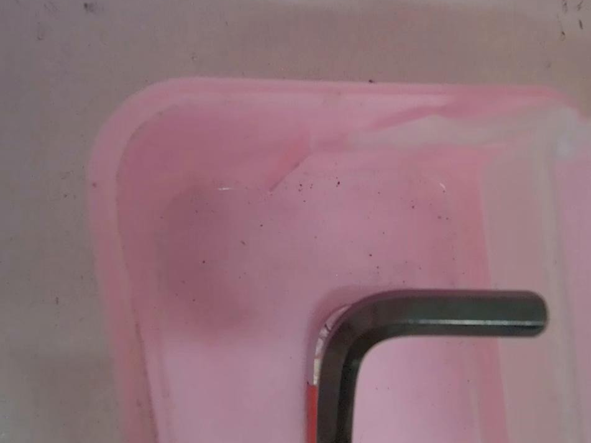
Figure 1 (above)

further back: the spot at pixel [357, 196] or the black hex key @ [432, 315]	spot at pixel [357, 196]
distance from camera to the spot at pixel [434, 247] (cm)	19.3
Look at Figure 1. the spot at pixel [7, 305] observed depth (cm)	14.5
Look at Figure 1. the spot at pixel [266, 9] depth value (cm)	18.5
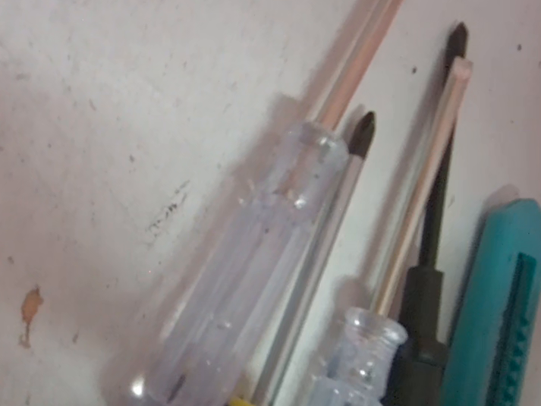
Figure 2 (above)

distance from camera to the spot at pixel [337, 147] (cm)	12.1
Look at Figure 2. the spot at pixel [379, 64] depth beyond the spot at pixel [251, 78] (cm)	2.8
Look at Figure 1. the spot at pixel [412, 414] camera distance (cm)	18.1
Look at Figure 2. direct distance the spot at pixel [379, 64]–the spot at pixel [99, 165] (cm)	8.4
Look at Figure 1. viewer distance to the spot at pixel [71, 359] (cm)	14.8
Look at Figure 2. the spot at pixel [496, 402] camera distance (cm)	16.7
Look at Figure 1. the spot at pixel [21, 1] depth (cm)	15.8
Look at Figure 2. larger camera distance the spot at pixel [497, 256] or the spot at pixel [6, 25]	spot at pixel [497, 256]
